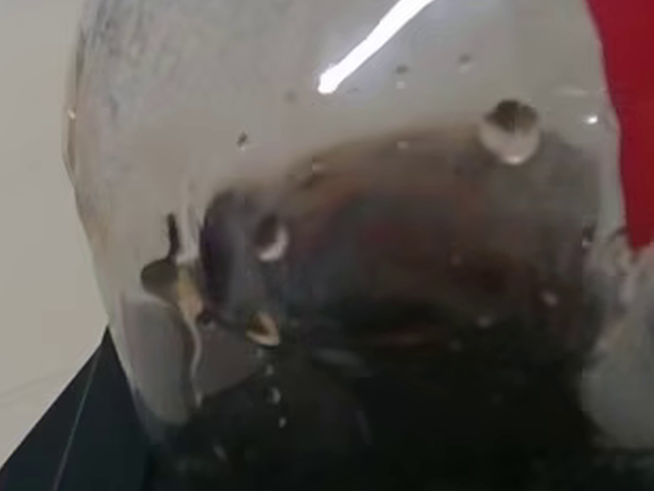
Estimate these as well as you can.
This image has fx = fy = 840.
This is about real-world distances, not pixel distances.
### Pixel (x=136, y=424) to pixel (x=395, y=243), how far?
Around 2.7cm

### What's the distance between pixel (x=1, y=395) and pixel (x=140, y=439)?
Around 13.4cm

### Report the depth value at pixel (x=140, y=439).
Around 6.8cm

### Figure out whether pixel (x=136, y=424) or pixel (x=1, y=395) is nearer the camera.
Pixel (x=136, y=424)

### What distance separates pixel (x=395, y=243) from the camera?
Around 7.6cm

